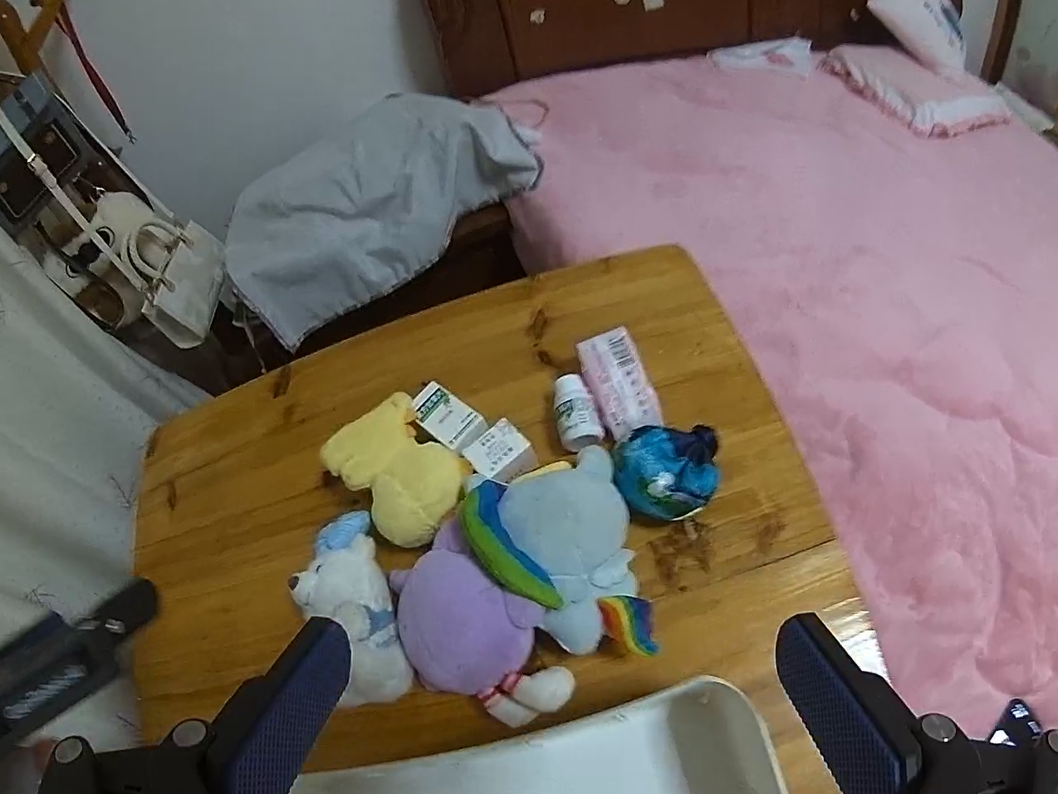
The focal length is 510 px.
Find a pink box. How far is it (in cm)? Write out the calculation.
Pixel: (619, 379)
Opposite edges: (592, 395), (646, 372)
Span in pixels = sqrt((646 - 592)^2 + (395 - 372)^2) = 59 px
True span: about 4.4 cm
Depth = focal length * true span / span in pixels = 510 * 4.4 / 59 = 38.0 cm
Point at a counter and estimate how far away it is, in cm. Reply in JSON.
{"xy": [224, 500], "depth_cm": 42.0}
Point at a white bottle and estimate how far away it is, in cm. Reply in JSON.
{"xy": [577, 409], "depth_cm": 37.0}
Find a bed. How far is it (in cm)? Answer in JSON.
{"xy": [930, 317], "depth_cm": 54.7}
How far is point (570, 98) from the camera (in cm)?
80.9
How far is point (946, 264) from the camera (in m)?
0.587
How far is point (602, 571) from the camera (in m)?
0.308
